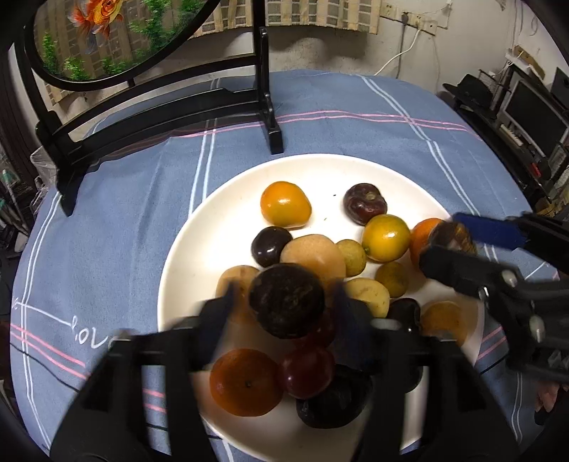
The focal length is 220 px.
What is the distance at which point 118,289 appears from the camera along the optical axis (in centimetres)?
15.7

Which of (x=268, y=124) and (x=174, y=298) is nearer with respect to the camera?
(x=174, y=298)

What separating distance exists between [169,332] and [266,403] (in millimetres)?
72

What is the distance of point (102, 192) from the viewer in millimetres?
224

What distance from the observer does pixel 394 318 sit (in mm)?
124

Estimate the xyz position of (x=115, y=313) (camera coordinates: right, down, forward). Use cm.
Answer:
(-15.6, 8.2, 14.5)

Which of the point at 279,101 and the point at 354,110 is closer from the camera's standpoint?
the point at 354,110

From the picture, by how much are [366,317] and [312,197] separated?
0.458 feet

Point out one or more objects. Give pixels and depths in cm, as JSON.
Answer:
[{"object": "dull dark round fruit", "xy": [286, 300], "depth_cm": 10.2}, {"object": "white plate", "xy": [199, 249], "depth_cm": 15.9}, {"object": "blue-clothed desk", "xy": [107, 213], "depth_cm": 20.3}]

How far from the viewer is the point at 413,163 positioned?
0.231 m

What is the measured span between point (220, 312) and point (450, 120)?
0.477 metres

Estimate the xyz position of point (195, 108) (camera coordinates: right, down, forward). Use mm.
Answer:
(-120, -157, 247)

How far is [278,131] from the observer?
0.806 feet

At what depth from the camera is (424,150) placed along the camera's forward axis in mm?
244

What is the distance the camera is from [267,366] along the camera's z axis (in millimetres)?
106

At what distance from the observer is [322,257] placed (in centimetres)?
13.5

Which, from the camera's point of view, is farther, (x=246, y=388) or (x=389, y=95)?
(x=389, y=95)

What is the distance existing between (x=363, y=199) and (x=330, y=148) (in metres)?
0.103
